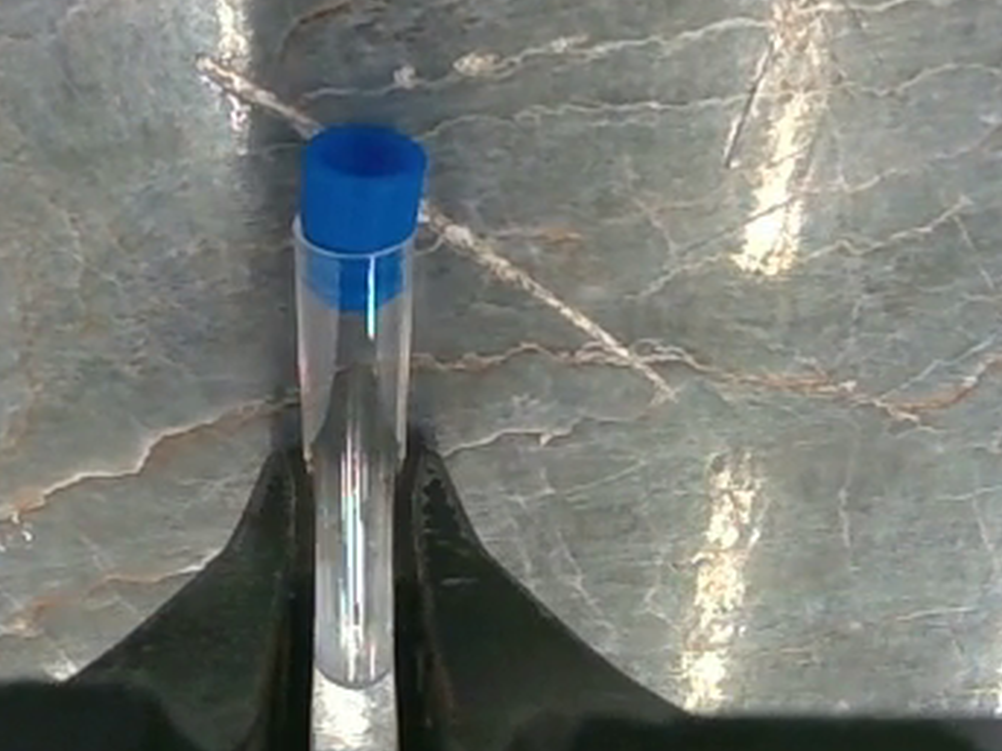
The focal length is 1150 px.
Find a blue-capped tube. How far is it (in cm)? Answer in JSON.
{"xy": [363, 173], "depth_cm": 11.6}
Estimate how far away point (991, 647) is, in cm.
16.4
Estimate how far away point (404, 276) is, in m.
0.125
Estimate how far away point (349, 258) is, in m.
0.119
